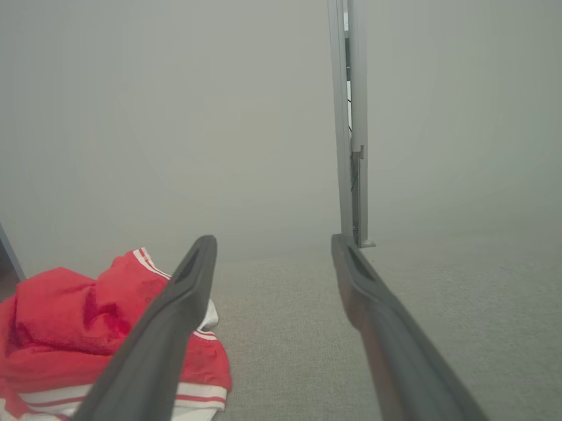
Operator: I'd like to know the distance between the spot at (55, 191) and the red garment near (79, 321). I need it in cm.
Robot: about 68.8 cm
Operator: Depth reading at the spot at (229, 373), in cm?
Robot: about 27.8 cm
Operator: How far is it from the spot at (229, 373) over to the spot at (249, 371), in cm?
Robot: about 1.9 cm
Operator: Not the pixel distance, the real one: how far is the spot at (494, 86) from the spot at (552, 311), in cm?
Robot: about 56.5 cm
